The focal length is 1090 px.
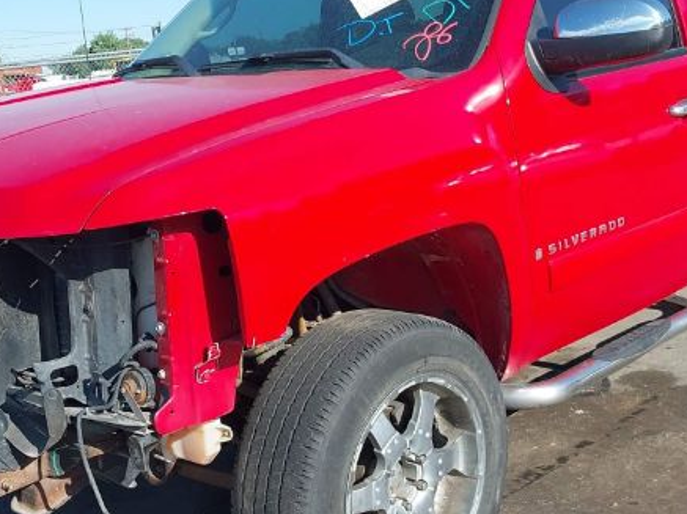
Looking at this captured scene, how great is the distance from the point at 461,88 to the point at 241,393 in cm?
110

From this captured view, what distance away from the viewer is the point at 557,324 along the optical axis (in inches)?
143

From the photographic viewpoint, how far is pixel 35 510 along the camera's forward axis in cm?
294

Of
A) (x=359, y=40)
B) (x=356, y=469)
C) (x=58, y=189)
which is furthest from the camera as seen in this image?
(x=359, y=40)

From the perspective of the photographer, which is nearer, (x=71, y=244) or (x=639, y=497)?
(x=71, y=244)

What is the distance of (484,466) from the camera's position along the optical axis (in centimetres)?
316

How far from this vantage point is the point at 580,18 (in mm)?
3297

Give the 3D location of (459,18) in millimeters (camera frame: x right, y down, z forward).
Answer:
(370, -760, 3460)

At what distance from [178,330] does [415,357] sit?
67cm

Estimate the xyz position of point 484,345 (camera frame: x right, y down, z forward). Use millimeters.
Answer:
(458, 285, 3515)

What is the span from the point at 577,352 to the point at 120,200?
316cm

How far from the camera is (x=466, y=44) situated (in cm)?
336

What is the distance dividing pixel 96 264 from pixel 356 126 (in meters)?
0.76

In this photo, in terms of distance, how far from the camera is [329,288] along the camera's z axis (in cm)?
343

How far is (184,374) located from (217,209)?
0.41 m

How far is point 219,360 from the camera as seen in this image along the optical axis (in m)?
2.68

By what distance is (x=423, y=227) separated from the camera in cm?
297

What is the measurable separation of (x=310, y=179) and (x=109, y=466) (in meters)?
0.92

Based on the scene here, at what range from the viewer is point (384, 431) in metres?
2.94

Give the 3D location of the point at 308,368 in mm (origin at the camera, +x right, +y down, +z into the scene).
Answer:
(-88, 285, 2781)

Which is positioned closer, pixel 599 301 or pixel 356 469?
pixel 356 469

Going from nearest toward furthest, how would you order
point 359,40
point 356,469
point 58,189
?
1. point 58,189
2. point 356,469
3. point 359,40

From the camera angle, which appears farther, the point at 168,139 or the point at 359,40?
the point at 359,40
